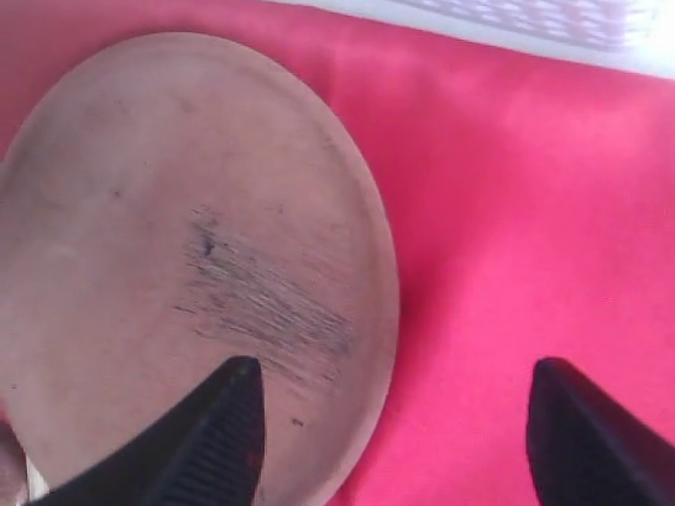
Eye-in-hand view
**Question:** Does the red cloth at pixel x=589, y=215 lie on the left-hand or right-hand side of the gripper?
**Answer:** right

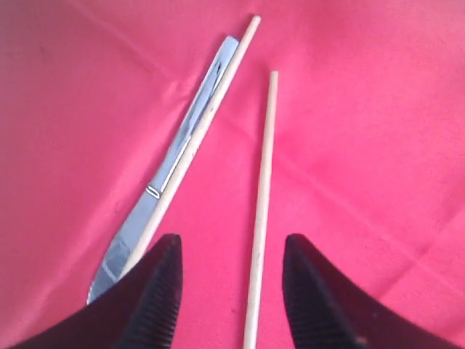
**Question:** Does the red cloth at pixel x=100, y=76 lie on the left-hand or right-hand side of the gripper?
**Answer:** left

